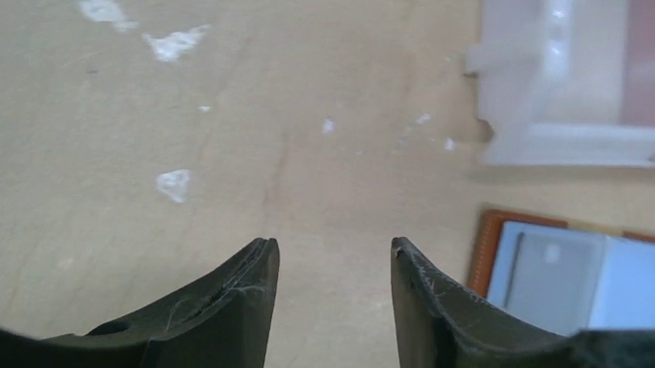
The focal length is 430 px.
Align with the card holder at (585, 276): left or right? right
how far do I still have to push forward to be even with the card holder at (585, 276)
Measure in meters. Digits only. 0.052
